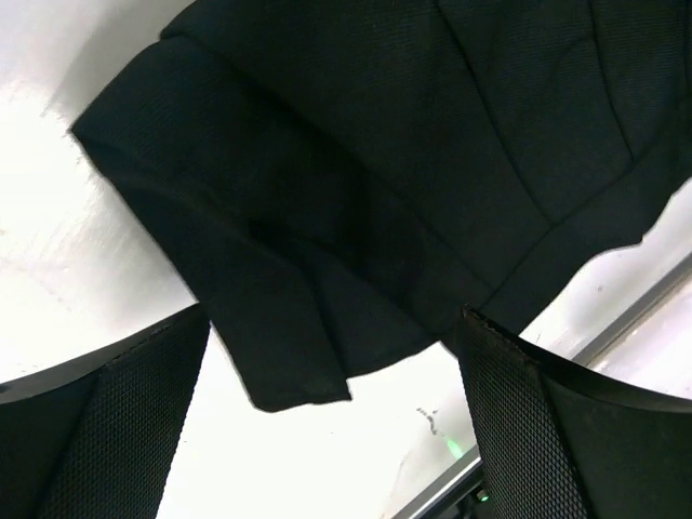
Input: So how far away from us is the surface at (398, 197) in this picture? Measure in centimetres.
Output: 16.7 cm.
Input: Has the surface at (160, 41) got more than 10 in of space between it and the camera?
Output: No.
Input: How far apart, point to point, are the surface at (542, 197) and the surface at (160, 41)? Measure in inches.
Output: 6.3 in.
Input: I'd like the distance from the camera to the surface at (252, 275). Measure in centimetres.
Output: 16.8 cm.
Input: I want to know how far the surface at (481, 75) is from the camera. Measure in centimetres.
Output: 14.7 cm.
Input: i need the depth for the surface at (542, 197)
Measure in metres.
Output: 0.189 m.
